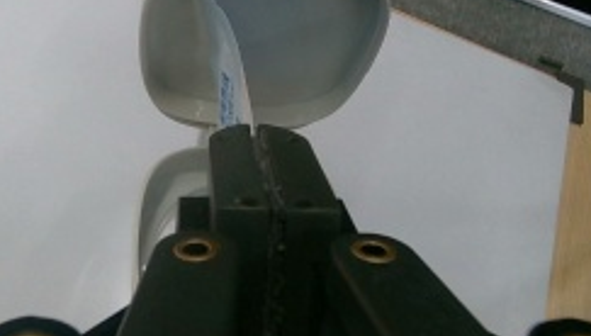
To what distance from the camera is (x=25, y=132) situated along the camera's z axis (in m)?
0.288

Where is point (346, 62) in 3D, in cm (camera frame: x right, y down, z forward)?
(1.6, -3.5, 18.2)

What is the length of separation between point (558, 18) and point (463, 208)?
1.374m

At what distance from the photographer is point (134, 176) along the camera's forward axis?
0.958 feet

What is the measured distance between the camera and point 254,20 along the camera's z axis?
0.161 m

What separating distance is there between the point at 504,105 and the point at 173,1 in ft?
0.978

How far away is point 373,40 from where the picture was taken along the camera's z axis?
171mm

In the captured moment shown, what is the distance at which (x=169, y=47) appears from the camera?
16.6 cm

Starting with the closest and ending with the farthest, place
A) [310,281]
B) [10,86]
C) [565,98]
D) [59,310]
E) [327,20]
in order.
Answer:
[310,281], [327,20], [59,310], [10,86], [565,98]

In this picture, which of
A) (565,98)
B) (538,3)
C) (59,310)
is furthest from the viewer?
(538,3)

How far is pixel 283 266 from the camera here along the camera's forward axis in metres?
0.091

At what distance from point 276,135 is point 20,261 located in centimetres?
19.1

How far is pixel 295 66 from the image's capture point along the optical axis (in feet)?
0.598

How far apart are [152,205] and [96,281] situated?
9.9cm

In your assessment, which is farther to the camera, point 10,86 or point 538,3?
point 538,3

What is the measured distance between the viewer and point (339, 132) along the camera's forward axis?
1.124 feet

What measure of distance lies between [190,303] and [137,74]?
28.4 cm

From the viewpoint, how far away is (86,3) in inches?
13.50

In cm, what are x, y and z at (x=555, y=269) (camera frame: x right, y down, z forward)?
(15.5, 6.1, 34.1)

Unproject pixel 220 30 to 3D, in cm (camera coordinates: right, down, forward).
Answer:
(-2.3, -4.1, 15.6)

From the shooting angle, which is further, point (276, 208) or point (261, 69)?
point (261, 69)

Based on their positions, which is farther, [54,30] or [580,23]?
[580,23]

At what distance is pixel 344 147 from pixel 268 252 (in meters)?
0.252
